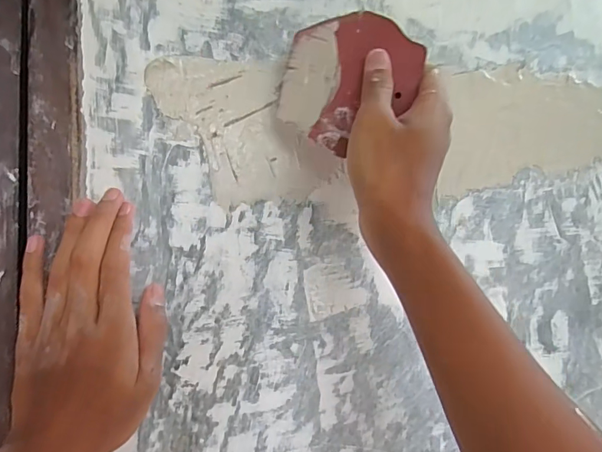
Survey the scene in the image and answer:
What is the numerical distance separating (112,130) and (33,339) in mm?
144

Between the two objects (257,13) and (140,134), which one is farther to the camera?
(257,13)

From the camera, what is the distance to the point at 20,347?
0.892ft

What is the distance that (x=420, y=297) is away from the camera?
0.25 meters

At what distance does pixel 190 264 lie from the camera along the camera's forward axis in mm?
313

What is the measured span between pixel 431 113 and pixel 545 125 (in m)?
0.24

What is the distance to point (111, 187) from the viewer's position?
29.4 centimetres

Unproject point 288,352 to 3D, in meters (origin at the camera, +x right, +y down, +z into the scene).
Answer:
(-0.010, 0.100, 0.340)

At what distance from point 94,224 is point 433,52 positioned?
0.32m

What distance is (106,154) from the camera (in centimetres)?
29.4

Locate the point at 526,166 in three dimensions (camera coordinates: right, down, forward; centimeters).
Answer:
(22.4, -5.9, 43.9)

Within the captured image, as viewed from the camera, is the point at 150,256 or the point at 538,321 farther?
the point at 538,321

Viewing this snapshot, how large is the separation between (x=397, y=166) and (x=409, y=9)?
204 millimetres

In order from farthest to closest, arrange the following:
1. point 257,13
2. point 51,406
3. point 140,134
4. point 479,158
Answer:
point 479,158
point 257,13
point 140,134
point 51,406

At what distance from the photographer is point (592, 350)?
462 millimetres

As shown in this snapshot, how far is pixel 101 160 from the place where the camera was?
0.961 feet

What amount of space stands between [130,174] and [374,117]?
0.17m

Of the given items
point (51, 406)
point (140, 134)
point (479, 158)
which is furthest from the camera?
point (479, 158)

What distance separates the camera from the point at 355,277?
36.4 cm

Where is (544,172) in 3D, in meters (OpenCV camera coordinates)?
(0.246, -0.054, 0.445)

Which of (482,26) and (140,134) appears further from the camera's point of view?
(482,26)

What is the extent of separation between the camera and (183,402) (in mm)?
308

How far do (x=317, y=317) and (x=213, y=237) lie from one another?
0.350 feet
